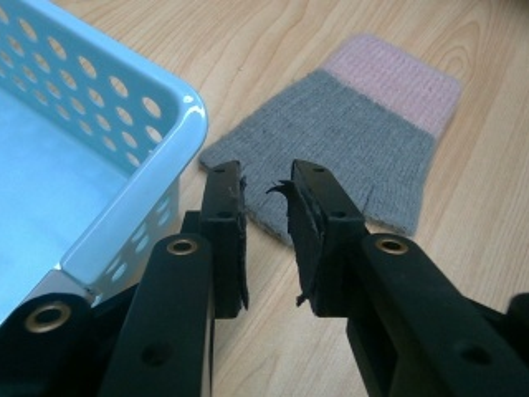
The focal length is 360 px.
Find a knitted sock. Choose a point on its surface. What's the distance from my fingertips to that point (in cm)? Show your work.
Where the fingertips would meet: at (273, 205), depth ≈ 11.2 cm
Knitted sock: at (356, 119), depth ≈ 20.8 cm
Forward = object depth - fingertip depth = 20.8 - 11.2 = 9.6 cm
Right of the fingertips ≈ 5.7 cm
Down from the fingertips ≈ -4.8 cm
Straight-line distance = √(forward² + right² + down²) = √(9.6² + 5.7² + (-4.8)²) = 12.2 cm
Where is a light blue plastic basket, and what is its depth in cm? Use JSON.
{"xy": [47, 128], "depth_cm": 19.4}
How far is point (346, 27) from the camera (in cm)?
26.4
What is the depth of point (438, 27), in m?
0.28
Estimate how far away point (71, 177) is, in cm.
18.4
